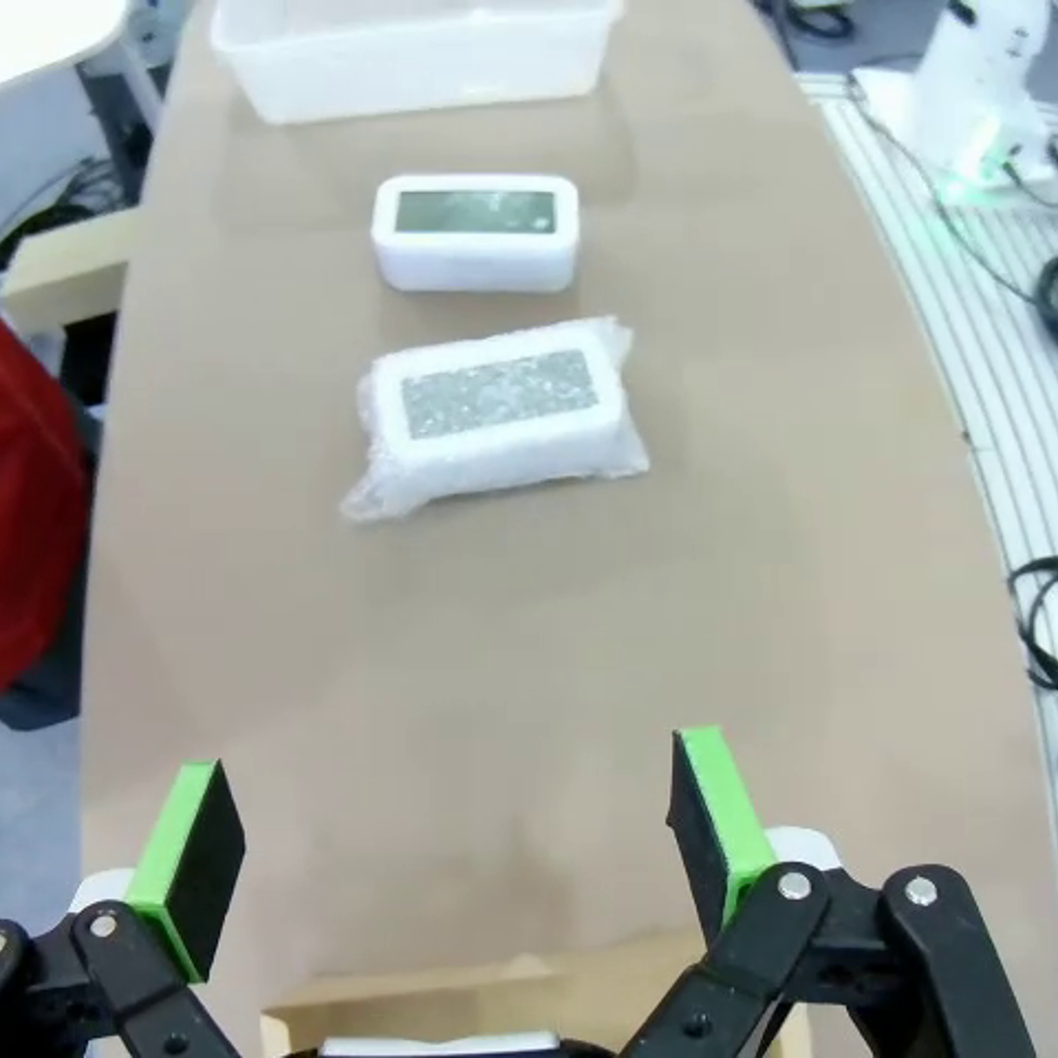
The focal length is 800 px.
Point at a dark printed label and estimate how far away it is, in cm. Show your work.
Position in the image: (497, 411)
Opposite edges: (406, 410), (591, 375)
Apparent size = sqrt((591 - 406)**2 + (410 - 375)**2) = 188 px
Physical size ~ 10.8 cm
Distance from the camera = focal length * physical size / apparent size = 800 * 10.8 / 188 = 46.0 cm
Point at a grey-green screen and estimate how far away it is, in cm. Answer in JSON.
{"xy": [477, 212], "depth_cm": 50.9}
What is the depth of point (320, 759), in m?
0.437
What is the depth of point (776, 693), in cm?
42.9
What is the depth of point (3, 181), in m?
1.968
